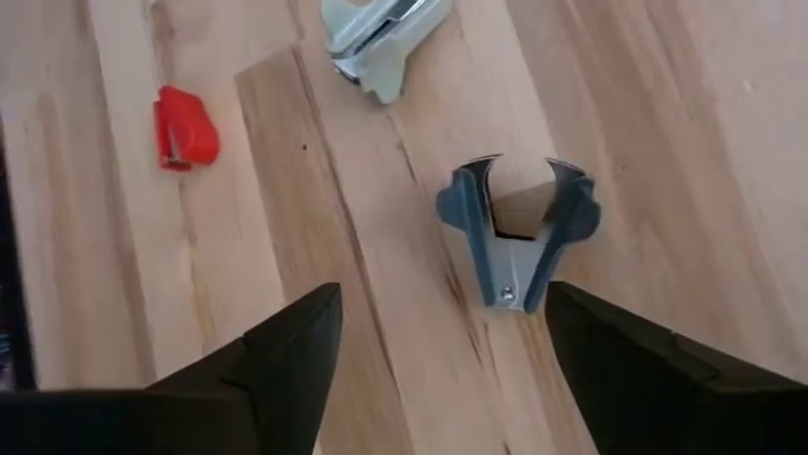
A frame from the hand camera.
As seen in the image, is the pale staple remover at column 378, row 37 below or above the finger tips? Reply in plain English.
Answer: In the image, the pale staple remover at column 378, row 37 is above the finger tips.
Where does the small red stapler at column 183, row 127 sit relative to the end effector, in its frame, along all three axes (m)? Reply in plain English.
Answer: 0.122 m to the left, 0.032 m up and 0.106 m forward, gripper frame.
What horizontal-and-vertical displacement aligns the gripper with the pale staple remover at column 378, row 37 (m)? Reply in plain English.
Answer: Needs 0.024 m to the left and 0.069 m up to point at the pale staple remover at column 378, row 37.
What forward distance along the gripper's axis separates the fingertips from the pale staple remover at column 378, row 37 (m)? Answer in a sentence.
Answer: I'd say 0.074 m.
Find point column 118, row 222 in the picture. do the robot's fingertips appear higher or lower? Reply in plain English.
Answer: In the picture, the robot's fingertips appear lower than point column 118, row 222.
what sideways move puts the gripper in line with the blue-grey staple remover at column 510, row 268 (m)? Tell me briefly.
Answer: Around 0.025 m to the right.
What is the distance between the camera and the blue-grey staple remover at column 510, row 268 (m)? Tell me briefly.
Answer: Approximately 0.147 m.
